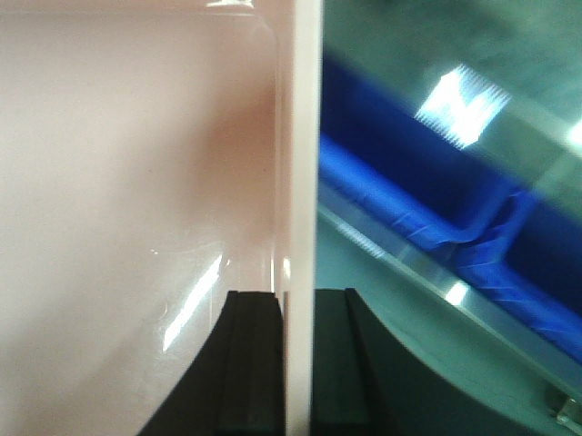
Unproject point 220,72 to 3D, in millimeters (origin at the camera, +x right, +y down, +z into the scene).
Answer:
(-28, -53, 183)

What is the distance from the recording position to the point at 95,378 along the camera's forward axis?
0.182 metres

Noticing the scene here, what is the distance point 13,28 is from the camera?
7.01 inches

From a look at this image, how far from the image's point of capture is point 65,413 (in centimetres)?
18.0

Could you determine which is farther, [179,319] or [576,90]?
[576,90]

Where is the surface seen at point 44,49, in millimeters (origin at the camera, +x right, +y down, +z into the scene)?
(-97, -61, 178)

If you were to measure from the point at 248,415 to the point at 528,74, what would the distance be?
263 mm

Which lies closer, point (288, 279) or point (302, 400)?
point (302, 400)

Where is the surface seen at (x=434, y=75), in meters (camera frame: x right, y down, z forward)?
(0.086, -0.076, 0.268)

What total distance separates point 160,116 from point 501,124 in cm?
19.6

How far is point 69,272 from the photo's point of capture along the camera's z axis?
18.0cm

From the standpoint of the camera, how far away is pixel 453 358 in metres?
0.954

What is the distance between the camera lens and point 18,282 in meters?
0.177

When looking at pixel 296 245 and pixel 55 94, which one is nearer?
pixel 296 245

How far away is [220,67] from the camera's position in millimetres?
183

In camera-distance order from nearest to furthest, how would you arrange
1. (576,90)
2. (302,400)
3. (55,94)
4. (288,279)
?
1. (302,400)
2. (288,279)
3. (55,94)
4. (576,90)

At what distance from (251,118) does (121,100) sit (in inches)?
2.05

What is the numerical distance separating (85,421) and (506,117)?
0.262 m

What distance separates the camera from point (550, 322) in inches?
25.82

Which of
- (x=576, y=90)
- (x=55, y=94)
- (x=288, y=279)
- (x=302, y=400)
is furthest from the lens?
(x=576, y=90)

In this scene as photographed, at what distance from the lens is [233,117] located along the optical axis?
18.5 centimetres

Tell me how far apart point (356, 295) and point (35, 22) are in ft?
0.549

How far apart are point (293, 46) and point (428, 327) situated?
3.088ft
